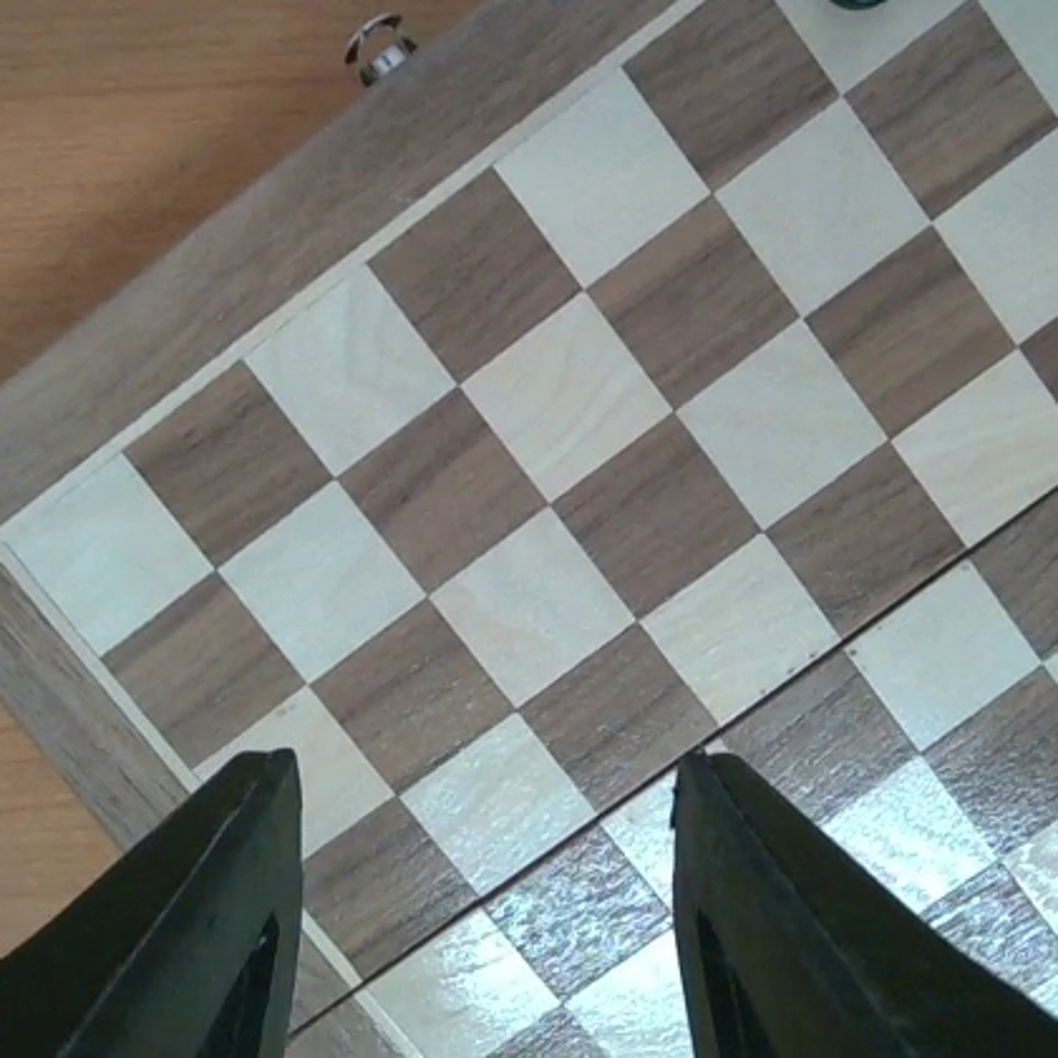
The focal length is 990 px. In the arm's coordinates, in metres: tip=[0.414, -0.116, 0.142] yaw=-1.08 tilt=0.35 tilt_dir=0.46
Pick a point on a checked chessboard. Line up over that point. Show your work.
Checked chessboard: at (809, 409)
Going straight down, the gripper lands at: (486, 585)
Offset right in the image ≈ 0.063 m
Offset up in the image ≈ 0.035 m
Image right, in the arm's axes = (cos(yaw), sin(yaw)) = (cos(-1.08), sin(-1.08)) = (0.471, -0.882)
Image up, in the arm's axes = (-sin(yaw), cos(yaw)) = (0.882, 0.471)
Move = offset right × image right + offset up × image up = 0.063 × (0.471, -0.882) + 0.035 × (0.882, 0.471) = (0.061, -0.039) m
New position = tip + move = (0.414, -0.116) + (0.061, -0.039) = (0.475, -0.155) m
Length of the move = √(0.061² + (-0.039)²) = 0.072 m
Lined up to begin with (within 0.02 m)? 0.072 ≥ 0.02, so no
